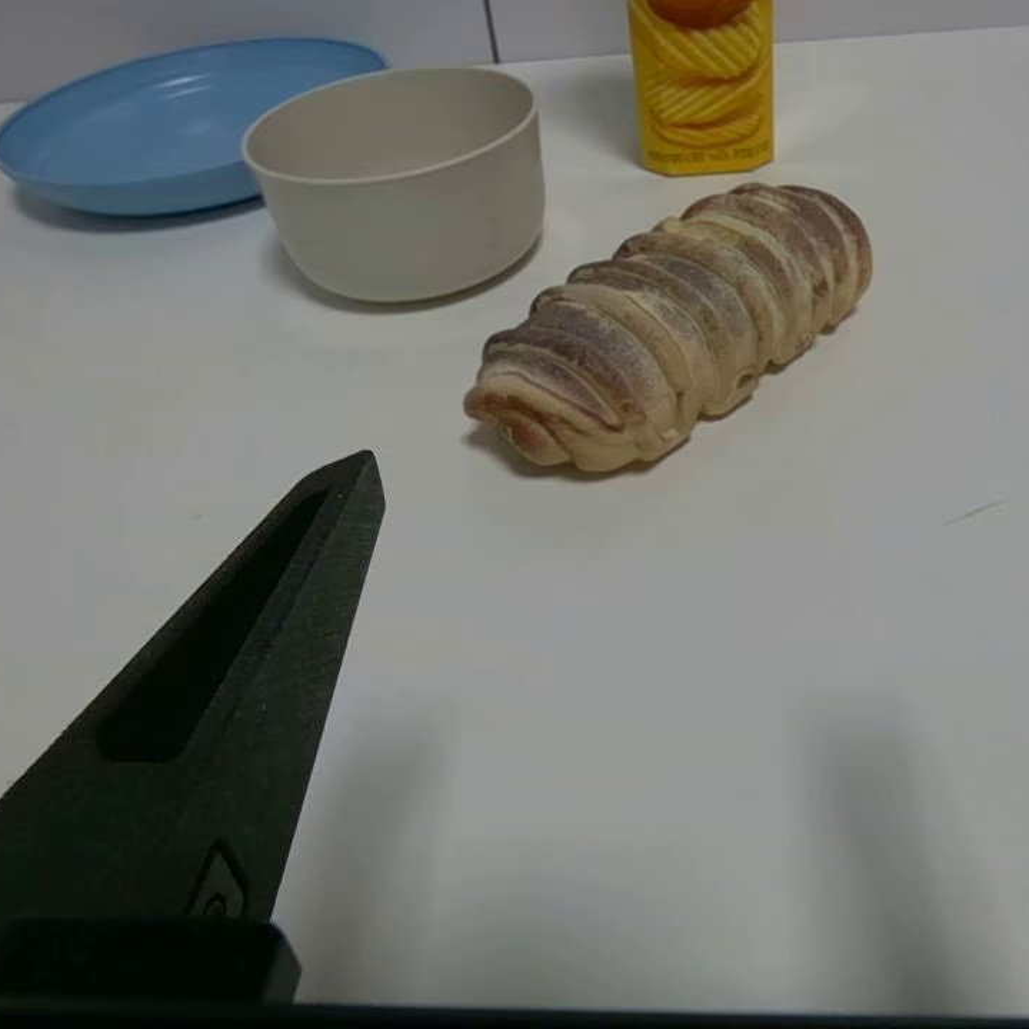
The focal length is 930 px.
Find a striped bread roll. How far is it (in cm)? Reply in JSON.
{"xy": [672, 326], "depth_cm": 26.9}
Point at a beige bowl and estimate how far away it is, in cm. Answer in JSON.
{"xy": [399, 180], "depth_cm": 31.5}
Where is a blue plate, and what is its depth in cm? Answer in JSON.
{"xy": [172, 120], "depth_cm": 52.8}
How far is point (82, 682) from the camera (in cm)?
23.9
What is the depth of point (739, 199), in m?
0.313
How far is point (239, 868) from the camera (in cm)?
7.8
